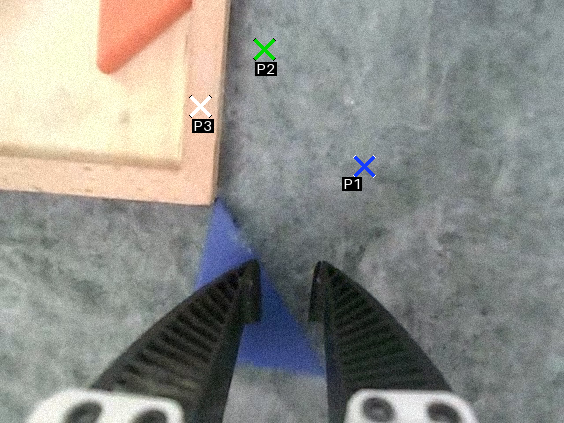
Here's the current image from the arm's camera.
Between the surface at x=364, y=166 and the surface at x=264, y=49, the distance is 2.0 in.
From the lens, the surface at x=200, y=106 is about 4.8 in away.
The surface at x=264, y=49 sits 5.2 in from the camera.
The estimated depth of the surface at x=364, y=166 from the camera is 5.4 in.
